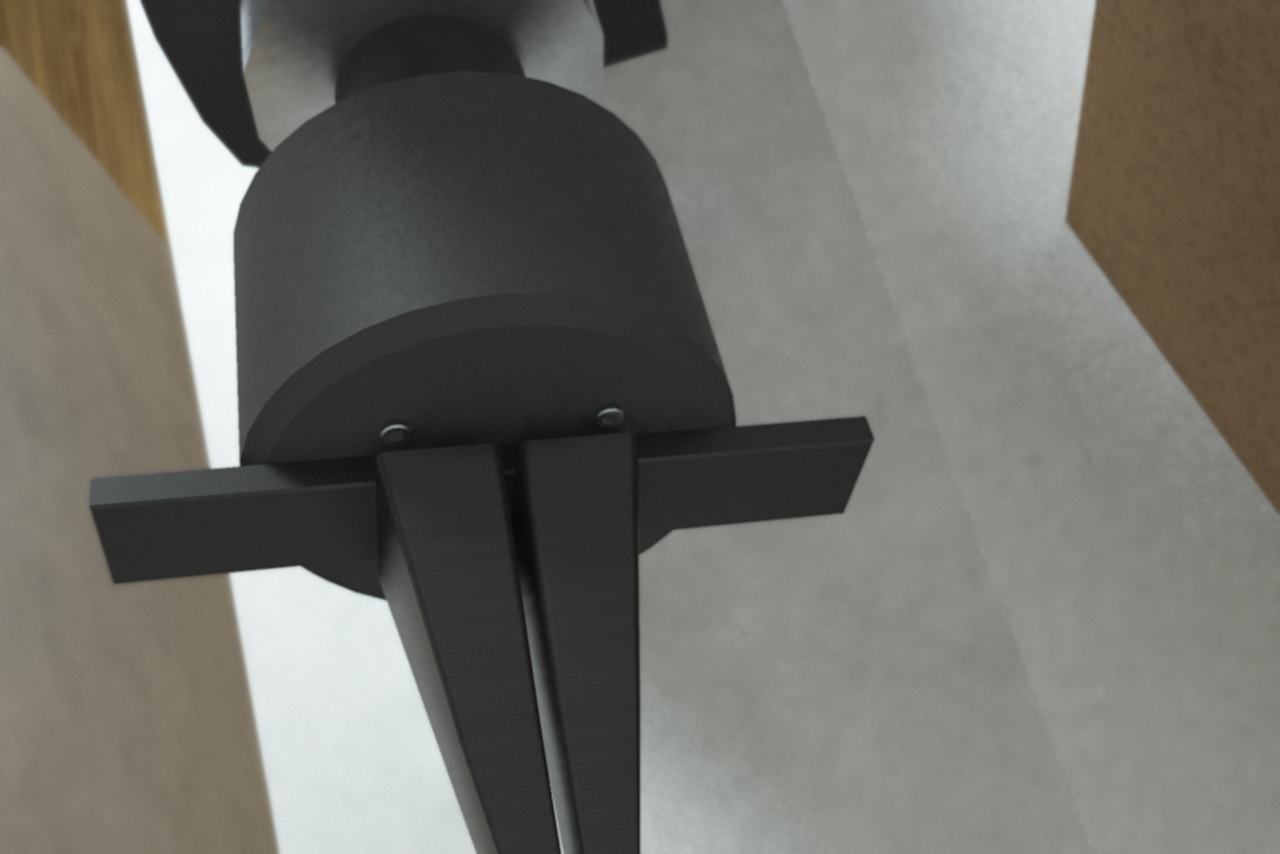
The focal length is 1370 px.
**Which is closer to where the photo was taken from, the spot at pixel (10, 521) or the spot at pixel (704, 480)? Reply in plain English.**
Of the spot at pixel (10, 521) and the spot at pixel (704, 480), nearest the camera position is the spot at pixel (704, 480).

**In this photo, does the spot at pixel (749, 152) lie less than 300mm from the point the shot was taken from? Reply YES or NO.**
NO

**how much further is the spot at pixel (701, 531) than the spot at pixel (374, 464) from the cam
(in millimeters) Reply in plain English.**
Along the depth axis, the spot at pixel (701, 531) lies beyond the spot at pixel (374, 464) by 162mm.

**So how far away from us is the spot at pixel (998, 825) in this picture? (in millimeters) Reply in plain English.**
Measured from the camera, the spot at pixel (998, 825) is 328mm away.

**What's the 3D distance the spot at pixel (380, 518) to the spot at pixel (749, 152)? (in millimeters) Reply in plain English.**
As the crow flies, the spot at pixel (380, 518) to the spot at pixel (749, 152) is 254mm.

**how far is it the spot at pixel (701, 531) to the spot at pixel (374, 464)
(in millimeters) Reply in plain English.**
The distance from the spot at pixel (701, 531) to the spot at pixel (374, 464) is 174mm.

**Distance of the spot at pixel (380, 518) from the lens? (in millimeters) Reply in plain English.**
The spot at pixel (380, 518) has a depth from the camera of 218mm.

